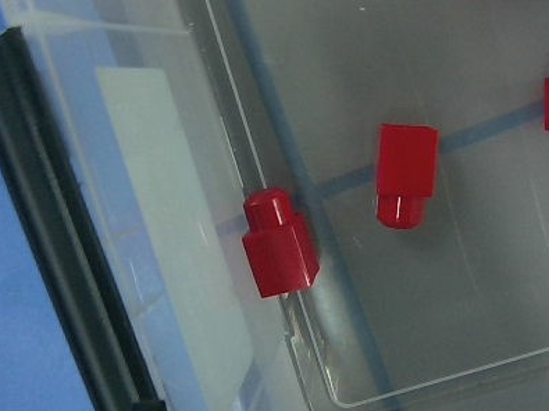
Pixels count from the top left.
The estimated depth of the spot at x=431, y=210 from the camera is 0.384 metres.
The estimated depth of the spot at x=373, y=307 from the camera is 0.398 metres.
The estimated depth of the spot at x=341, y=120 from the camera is 0.379 metres.
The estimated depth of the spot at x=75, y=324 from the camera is 0.222 metres.
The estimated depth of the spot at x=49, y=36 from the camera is 0.215 metres.
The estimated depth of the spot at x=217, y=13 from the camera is 0.374 metres.
